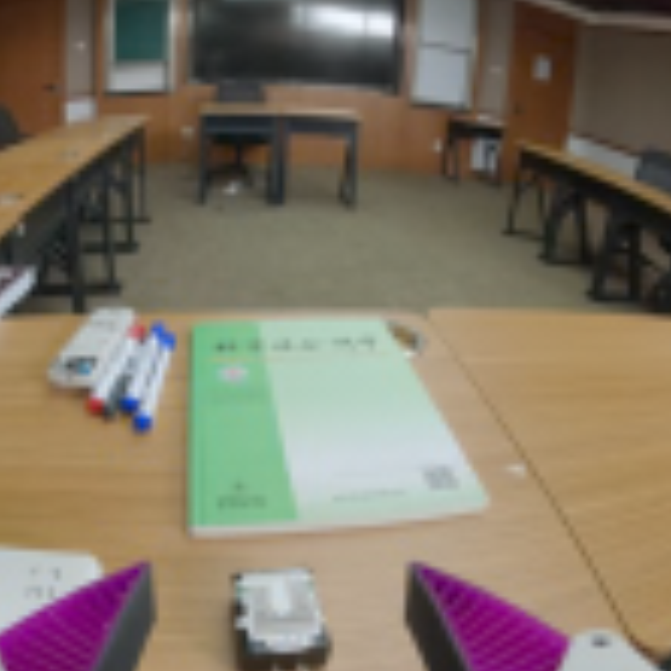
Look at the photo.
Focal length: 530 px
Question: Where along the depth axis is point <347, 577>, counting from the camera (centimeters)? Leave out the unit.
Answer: 30.3

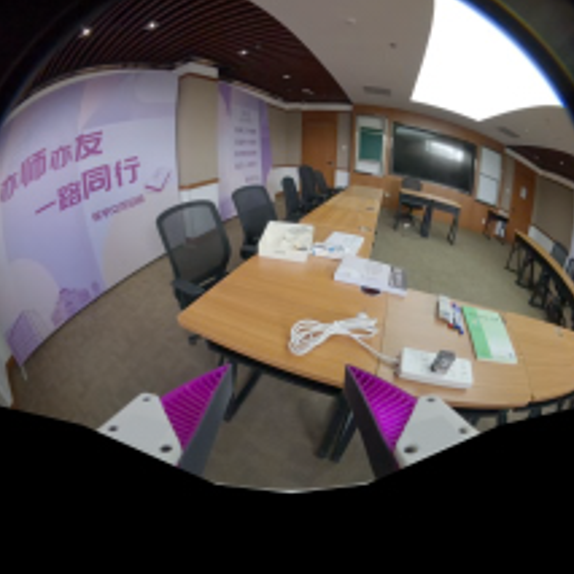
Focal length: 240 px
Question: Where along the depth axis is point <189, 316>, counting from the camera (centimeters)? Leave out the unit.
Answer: 69.5

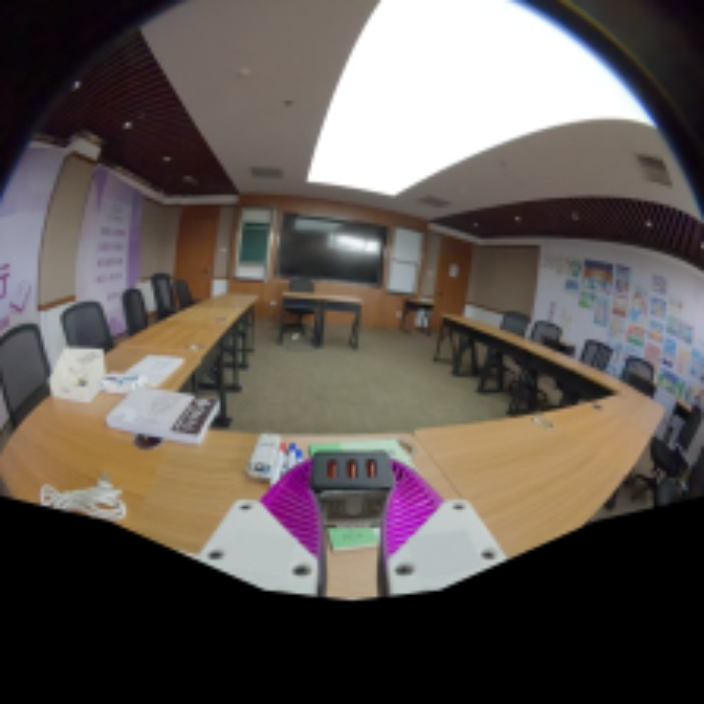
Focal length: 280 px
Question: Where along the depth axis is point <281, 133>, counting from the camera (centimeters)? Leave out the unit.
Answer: 221.3

